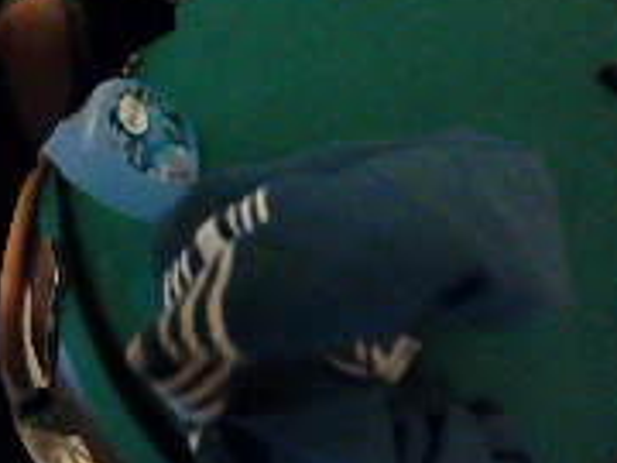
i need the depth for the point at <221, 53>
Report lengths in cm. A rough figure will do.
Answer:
Somewhere near 31 cm.
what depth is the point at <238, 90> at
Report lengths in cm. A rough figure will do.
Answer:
27 cm or so.
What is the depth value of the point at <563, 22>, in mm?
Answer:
Roughly 200 mm.
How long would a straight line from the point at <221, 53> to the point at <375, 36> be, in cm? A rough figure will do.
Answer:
roughly 19 cm
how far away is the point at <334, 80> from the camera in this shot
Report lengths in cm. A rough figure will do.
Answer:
Somewhere near 24 cm.
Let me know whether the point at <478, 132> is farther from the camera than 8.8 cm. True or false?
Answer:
True.
